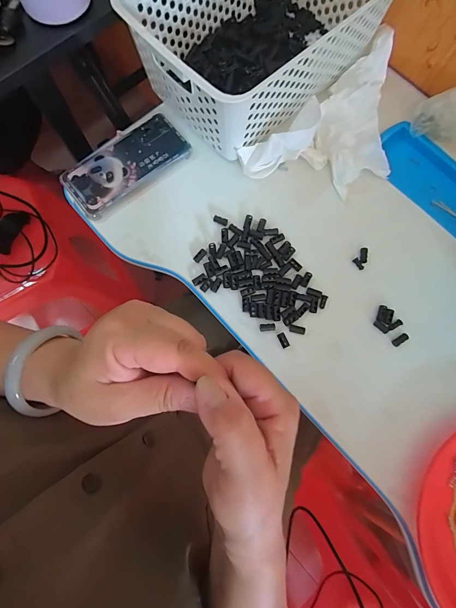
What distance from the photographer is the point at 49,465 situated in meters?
0.21

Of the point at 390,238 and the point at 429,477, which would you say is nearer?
the point at 429,477

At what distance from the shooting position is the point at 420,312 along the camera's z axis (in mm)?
374

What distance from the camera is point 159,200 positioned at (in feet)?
1.34

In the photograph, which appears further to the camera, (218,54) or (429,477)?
(218,54)

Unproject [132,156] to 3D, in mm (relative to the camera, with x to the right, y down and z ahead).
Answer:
(-127, -197, 406)

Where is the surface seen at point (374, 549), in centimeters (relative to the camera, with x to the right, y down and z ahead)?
(38.8, 65.0, 80.5)

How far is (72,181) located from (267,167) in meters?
0.26

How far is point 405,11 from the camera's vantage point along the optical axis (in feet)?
1.36

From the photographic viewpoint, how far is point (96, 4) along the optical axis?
1.137 feet

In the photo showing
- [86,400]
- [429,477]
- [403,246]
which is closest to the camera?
[86,400]

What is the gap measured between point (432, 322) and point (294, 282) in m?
0.17

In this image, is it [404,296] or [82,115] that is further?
[82,115]

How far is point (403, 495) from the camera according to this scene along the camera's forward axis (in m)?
0.33

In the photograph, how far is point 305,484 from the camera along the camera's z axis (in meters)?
0.83

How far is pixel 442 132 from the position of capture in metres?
0.41

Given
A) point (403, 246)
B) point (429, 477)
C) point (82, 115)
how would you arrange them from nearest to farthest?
point (429, 477)
point (403, 246)
point (82, 115)

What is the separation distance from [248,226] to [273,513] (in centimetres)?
31.2

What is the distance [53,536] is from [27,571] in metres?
0.02

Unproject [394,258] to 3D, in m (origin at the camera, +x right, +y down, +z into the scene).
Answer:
(0.214, -0.058, 0.389)

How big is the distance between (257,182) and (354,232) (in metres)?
0.14

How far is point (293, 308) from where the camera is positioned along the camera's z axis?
1.209 ft

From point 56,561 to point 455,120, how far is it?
59.6 centimetres
